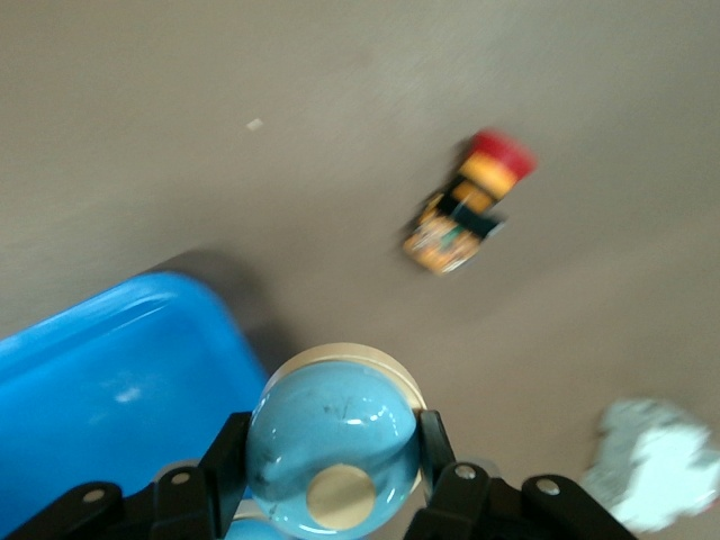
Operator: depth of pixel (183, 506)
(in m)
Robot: Pixel (183, 506) sits about 0.098m away.
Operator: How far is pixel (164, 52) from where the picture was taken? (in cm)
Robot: Estimated at 22.9cm.
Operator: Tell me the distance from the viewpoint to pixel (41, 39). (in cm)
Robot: 22.2cm or so.
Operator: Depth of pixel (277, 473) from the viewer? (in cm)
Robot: Somewhere near 12.5cm.
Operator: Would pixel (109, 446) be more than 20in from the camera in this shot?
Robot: no
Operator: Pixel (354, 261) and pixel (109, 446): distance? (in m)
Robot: Looks like 0.197m.
